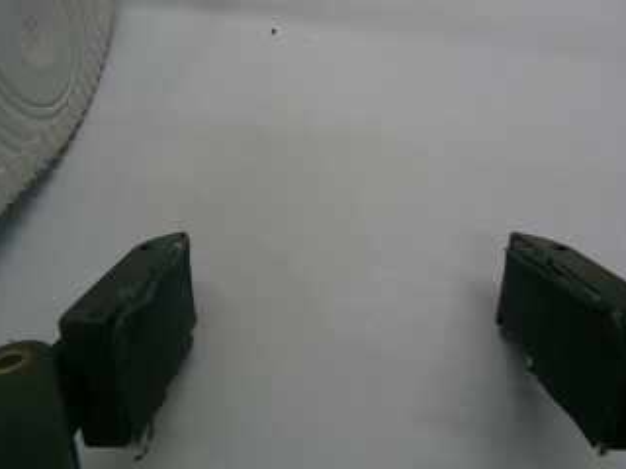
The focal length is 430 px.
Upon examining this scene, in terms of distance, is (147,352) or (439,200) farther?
(439,200)

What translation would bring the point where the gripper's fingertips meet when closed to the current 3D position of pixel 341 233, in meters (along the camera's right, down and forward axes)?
(0.000, -0.007, 0.004)

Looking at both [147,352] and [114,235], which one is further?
[114,235]

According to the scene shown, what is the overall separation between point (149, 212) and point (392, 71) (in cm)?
9.4

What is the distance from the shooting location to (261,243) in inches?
4.52

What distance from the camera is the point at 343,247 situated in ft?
0.376

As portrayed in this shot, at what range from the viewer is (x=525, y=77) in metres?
0.148

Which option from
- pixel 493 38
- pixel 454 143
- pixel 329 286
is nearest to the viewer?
pixel 329 286

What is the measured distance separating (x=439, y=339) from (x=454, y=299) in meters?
0.011

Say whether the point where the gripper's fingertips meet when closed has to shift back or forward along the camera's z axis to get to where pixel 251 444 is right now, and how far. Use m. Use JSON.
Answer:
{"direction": "back", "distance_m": 0.021}

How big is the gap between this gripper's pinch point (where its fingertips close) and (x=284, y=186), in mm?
29

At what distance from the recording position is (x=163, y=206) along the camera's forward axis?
120 millimetres

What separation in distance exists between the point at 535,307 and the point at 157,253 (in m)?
0.071

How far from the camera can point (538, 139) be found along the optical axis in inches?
5.26

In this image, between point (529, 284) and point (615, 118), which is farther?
point (615, 118)

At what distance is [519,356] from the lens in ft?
0.328

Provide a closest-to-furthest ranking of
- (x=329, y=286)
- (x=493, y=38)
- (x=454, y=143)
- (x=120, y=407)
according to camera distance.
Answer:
(x=120, y=407) → (x=329, y=286) → (x=454, y=143) → (x=493, y=38)

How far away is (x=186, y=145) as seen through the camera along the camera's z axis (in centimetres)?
13.1

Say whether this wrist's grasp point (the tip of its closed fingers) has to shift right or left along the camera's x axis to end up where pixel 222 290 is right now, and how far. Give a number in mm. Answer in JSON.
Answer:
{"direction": "left", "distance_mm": 31}

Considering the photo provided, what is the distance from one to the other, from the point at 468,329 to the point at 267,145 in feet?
0.255

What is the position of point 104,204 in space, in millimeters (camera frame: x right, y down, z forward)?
(-59, -9, 120)

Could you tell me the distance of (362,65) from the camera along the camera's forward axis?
150 mm

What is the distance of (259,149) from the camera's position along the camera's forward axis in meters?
0.131

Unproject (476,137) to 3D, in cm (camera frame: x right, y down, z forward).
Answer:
(5.1, -3.0, 13.4)

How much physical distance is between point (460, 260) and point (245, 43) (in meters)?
0.108

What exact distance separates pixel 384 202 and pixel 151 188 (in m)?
0.067

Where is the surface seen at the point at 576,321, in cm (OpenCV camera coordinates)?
(4.2, 1.4, 6.8)
